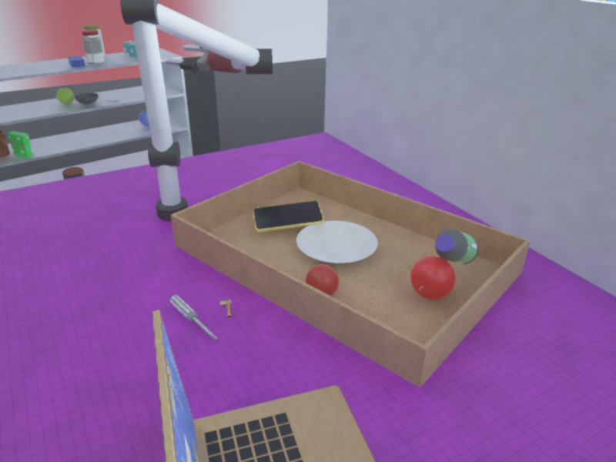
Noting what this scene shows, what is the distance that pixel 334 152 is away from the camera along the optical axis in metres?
1.573

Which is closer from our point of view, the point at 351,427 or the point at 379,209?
the point at 351,427

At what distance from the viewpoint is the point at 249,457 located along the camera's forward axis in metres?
0.630

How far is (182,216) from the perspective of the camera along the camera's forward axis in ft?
3.499

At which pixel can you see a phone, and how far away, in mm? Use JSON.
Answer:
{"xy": [287, 215], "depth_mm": 1127}

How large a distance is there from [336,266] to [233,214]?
0.996 ft

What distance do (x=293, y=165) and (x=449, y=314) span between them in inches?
23.00

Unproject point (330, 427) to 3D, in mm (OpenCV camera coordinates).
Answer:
(30, 262, 671)

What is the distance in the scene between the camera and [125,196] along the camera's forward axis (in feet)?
4.227

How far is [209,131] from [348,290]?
6.366ft

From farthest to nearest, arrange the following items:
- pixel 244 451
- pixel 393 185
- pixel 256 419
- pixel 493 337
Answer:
pixel 393 185 > pixel 493 337 > pixel 256 419 > pixel 244 451

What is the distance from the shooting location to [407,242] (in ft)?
3.616

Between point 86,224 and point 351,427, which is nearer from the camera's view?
point 351,427

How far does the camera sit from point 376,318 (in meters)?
0.879

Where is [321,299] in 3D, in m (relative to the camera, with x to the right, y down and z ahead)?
(0.022, 0.111, 0.823)

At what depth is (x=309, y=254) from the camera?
1.021 meters

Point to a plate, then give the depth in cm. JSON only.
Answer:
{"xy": [336, 242], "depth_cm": 109.2}

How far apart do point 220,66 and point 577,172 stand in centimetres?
80.9

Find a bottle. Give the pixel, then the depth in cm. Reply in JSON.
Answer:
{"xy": [456, 246], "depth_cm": 87.3}

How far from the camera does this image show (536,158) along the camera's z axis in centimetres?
102.4

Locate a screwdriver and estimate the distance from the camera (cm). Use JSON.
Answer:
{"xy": [189, 313], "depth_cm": 86.5}
